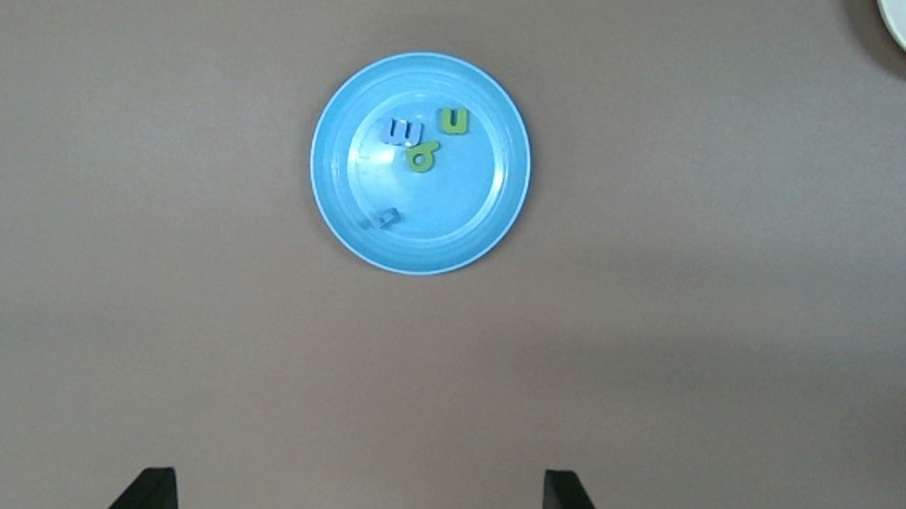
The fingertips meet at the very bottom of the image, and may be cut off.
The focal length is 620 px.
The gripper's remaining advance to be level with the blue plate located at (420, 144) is 42.3 cm.
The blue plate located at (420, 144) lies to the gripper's right.
